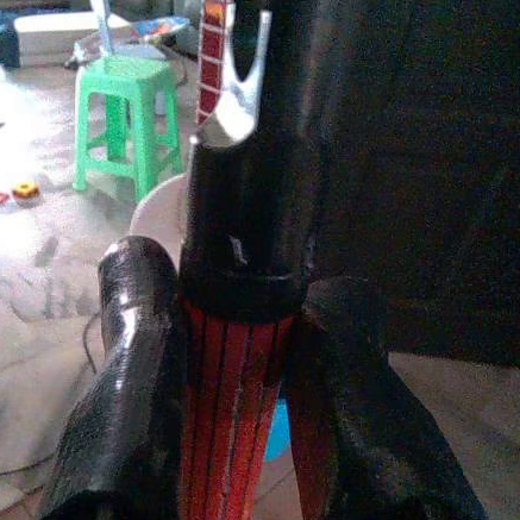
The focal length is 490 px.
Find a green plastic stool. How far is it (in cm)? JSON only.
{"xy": [131, 82], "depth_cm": 147.3}
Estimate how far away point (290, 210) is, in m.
0.071
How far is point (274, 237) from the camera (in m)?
0.073
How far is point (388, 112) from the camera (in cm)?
86.9
